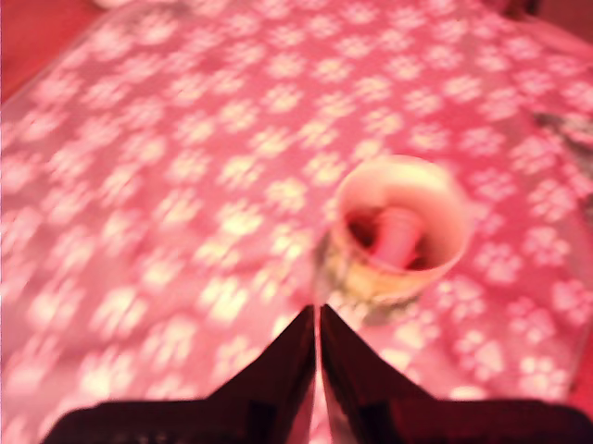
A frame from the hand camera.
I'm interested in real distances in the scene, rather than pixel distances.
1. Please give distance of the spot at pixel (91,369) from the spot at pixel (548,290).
approx. 32.7 centimeters
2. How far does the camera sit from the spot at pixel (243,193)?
approx. 34.3 centimeters
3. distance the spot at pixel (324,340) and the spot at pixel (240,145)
approx. 28.5 centimeters
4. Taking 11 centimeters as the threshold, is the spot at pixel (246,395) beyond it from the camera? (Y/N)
N
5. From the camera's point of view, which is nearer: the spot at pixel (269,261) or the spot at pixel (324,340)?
the spot at pixel (324,340)
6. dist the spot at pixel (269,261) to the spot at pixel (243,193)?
approx. 6.5 centimeters
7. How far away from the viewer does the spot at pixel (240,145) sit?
approx. 36.6 centimeters
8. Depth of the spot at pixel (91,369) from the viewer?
approx. 27.6 centimeters
